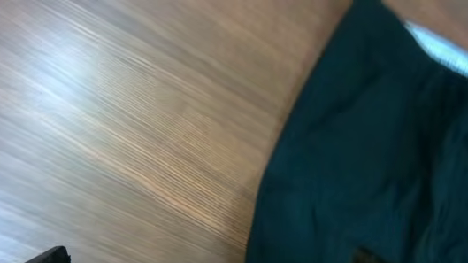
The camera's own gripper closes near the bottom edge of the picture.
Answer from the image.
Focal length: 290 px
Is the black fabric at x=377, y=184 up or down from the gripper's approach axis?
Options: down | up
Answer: down
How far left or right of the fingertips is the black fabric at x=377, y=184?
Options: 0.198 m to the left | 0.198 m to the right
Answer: 0.198 m to the right
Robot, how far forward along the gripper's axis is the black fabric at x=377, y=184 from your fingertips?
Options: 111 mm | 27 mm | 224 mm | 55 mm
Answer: 224 mm
